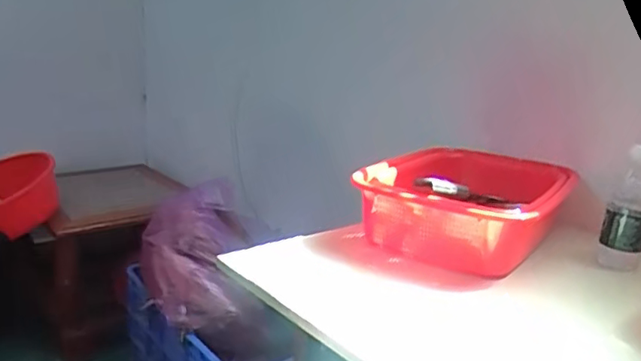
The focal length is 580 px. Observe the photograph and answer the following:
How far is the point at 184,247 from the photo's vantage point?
1433mm

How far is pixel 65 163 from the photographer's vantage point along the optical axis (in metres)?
2.46

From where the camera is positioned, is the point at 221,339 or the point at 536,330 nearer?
the point at 536,330

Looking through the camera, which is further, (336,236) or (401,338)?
(336,236)

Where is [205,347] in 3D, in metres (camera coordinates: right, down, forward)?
(-0.256, 0.374, 1.295)

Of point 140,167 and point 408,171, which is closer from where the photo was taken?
point 408,171

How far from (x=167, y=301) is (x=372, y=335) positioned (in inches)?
27.60

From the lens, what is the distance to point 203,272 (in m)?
1.39

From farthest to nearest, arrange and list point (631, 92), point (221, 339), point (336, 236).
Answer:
point (221, 339)
point (631, 92)
point (336, 236)

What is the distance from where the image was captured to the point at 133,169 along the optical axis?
2.38 metres

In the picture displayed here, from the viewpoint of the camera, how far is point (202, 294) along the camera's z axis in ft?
4.39

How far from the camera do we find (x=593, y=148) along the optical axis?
1.19 m

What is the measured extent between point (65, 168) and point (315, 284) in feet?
6.50

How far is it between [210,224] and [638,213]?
3.103ft

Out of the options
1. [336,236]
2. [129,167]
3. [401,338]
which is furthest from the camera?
[129,167]

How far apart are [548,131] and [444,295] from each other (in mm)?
555

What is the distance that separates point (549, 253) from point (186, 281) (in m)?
0.85

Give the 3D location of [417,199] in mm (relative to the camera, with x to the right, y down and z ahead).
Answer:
(133, 26, 792)

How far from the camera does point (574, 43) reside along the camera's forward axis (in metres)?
1.06

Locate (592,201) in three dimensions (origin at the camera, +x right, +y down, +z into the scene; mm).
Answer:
(480, 37, 1023)

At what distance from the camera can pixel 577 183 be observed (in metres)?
1.01

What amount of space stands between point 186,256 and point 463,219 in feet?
2.80

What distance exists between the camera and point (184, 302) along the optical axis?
4.330 feet
